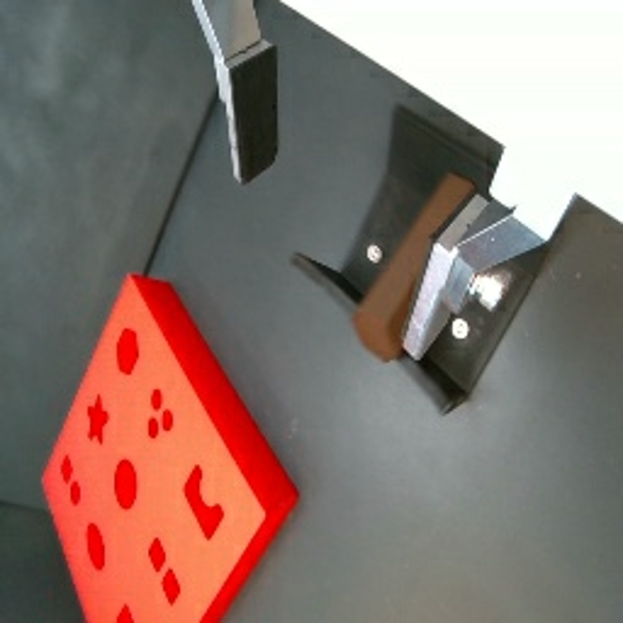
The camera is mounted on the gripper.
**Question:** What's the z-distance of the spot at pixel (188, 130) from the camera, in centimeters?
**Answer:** 40.1 centimeters

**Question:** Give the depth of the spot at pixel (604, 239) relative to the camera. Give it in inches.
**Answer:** 9.0 inches

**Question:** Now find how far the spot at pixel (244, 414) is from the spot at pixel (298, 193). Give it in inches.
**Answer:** 6.3 inches

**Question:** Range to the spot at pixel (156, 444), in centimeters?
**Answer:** 34.3 centimeters

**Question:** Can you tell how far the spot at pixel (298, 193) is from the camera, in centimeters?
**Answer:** 34.3 centimeters

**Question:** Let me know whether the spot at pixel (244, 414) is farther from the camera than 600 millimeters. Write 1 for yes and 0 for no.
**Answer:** 0

